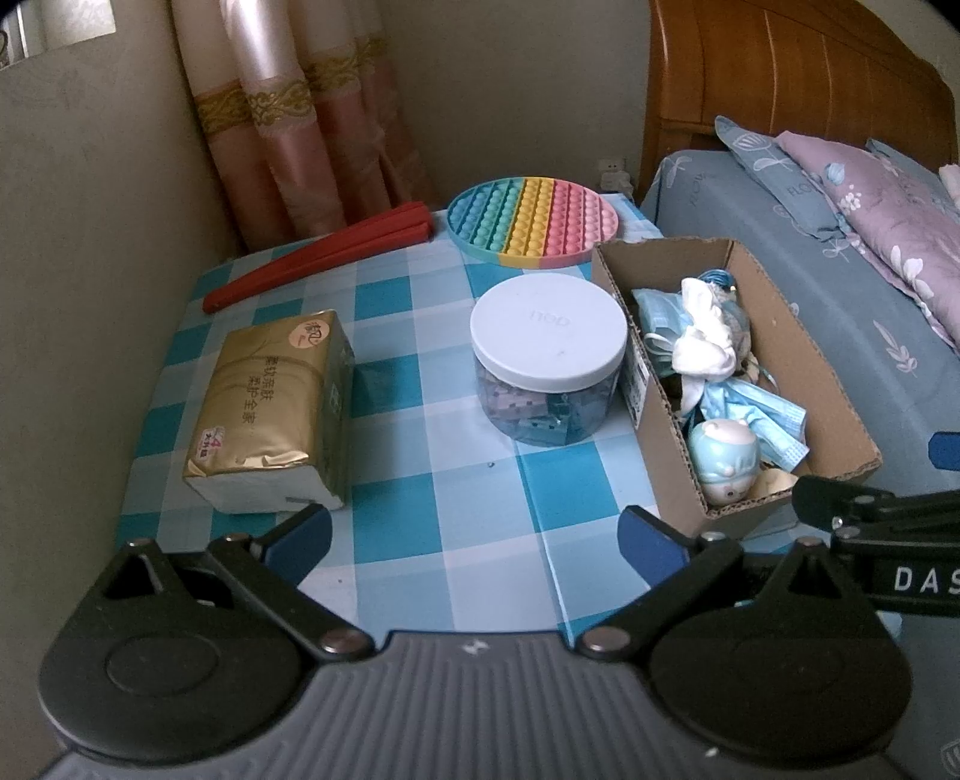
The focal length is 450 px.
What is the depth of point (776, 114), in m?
0.83
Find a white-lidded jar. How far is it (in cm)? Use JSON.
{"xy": [548, 336], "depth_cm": 26.3}
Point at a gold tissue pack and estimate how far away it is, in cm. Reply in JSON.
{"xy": [268, 445], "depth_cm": 24.0}
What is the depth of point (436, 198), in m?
1.11
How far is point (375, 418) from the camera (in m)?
0.32
